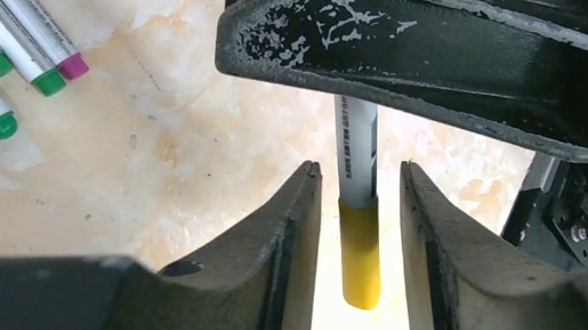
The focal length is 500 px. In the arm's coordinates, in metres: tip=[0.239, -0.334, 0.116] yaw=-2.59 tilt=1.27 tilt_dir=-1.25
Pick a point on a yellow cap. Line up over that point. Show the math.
Yellow cap: at (356, 219)
Where the gripper would land: (359, 174)
Gap right in the image ≈ -0.013 m
Gap up in the image ≈ -0.015 m
Image right, in the arm's axes = (cos(yaw), sin(yaw)) = (cos(-2.59), sin(-2.59)) = (-0.852, -0.524)
Image up, in the arm's axes = (-sin(yaw), cos(yaw)) = (0.524, -0.852)
Move = gap right * image right + gap up * image up = -0.013 * (-0.852, -0.524) + (-0.015) * (0.524, -0.852) = (0.003, 0.020) m
Goal = tip + move = (0.239, -0.334) + (0.003, 0.020) = (0.242, -0.314) m
Length of the move = sqrt(0.003^2 + 0.020^2) = 0.02022 m
Lined up before moving (within 0.02 m)? 0.02022 >= 0.02, so no
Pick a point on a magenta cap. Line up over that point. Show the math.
Magenta cap: at (74, 67)
Where the gripper would land: (359, 174)
Gap right in the image ≈ -0.073 m
Gap up in the image ≈ 0.048 m
Image right, in the arm's axes = (cos(yaw), sin(yaw)) = (cos(-2.59), sin(-2.59)) = (-0.852, -0.524)
Image up, in the arm's axes = (-sin(yaw), cos(yaw)) = (0.524, -0.852)
Move = gap right * image right + gap up * image up = -0.073 * (-0.852, -0.524) + 0.048 * (0.524, -0.852) = (0.087, -0.003) m
Goal = tip + move = (0.239, -0.334) + (0.087, -0.003) = (0.326, -0.337) m
Length of the move = sqrt(0.087^2 + (-0.003)^2) = 0.087 m
Lined up before moving (within 0.02 m)? 0.087 >= 0.02, so no
